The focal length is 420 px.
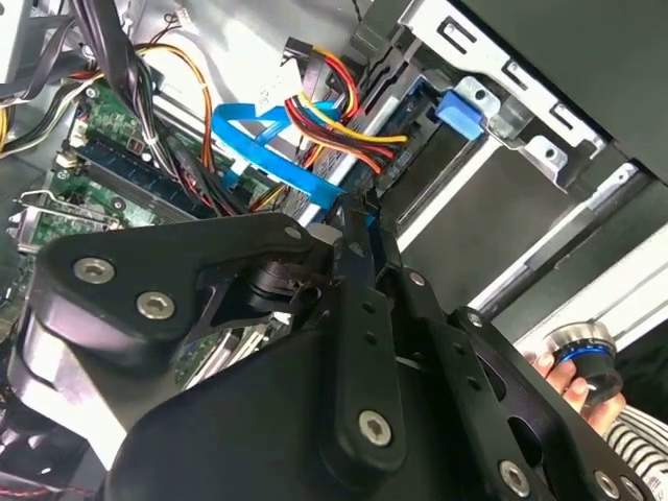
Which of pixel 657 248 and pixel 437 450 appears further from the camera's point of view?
pixel 657 248

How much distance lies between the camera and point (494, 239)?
206 millimetres

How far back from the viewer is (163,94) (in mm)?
290

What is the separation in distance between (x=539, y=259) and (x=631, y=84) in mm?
68

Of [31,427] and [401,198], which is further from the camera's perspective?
[31,427]

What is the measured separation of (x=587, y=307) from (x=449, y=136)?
0.33 metres

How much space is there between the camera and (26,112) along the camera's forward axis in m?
0.29

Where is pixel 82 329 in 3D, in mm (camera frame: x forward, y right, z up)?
(65, -39, -13)

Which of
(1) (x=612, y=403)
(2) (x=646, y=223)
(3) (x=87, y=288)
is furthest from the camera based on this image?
(1) (x=612, y=403)

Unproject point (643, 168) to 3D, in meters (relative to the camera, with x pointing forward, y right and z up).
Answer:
(0.141, 0.107, 0.028)

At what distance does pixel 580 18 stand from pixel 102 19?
168 mm

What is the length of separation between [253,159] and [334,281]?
0.281 feet

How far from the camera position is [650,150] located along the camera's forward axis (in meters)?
0.14

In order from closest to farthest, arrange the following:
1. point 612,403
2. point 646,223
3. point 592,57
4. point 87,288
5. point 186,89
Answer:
point 87,288 < point 592,57 < point 646,223 < point 186,89 < point 612,403

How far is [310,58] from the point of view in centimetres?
15.4

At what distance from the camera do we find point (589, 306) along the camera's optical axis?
15.59 inches

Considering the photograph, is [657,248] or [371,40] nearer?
[371,40]

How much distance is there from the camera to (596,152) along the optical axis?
0.466 feet

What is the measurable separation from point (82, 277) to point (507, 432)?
0.08 meters

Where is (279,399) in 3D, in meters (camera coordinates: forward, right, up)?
(0.068, -0.009, -0.025)

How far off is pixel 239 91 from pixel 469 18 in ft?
0.68

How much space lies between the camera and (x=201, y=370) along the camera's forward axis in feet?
1.07

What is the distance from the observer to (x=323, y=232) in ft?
0.41
